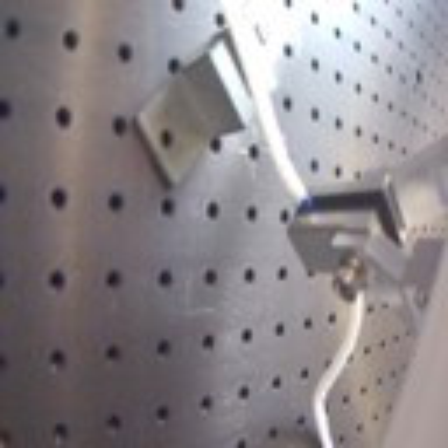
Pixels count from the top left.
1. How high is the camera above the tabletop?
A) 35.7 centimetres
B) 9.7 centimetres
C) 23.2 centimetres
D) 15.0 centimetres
D
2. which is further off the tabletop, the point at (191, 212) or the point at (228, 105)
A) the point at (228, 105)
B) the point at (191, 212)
A
